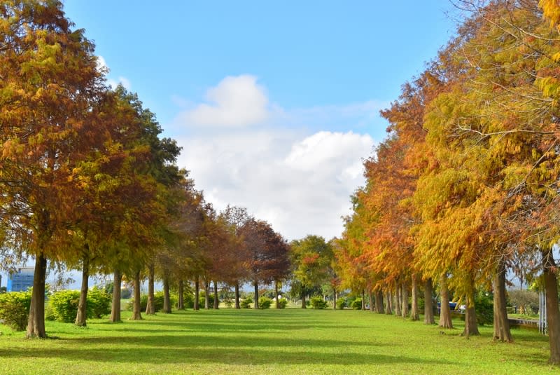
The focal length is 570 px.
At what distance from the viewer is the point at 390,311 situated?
53.5m

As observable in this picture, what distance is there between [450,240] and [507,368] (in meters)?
3.53

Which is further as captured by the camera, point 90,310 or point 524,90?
point 90,310

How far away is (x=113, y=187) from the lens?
1748cm

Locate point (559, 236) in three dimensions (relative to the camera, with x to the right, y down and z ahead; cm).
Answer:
(551, 97, 1119)

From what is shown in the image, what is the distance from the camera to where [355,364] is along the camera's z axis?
45.1 feet

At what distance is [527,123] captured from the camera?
12.2 metres

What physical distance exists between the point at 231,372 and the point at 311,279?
6715 centimetres

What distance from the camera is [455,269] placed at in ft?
55.8

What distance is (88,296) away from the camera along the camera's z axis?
3291 centimetres

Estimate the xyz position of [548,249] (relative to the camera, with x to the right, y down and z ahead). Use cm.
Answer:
(656, 152, 1386)

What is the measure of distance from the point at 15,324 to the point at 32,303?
494 centimetres

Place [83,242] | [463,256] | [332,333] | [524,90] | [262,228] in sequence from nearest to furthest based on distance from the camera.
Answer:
[524,90]
[463,256]
[83,242]
[332,333]
[262,228]

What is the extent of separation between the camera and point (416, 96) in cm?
2381

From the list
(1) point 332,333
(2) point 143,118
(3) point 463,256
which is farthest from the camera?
(2) point 143,118

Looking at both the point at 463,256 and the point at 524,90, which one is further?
the point at 463,256

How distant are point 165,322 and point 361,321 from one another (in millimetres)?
13189

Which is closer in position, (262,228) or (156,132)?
(156,132)

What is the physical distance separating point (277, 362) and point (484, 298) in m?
25.5

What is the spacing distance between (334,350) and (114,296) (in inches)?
674

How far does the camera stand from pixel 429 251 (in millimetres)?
15039

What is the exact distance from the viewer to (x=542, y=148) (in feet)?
41.5

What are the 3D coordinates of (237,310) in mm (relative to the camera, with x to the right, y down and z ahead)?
(-4579, 13322, 61344)
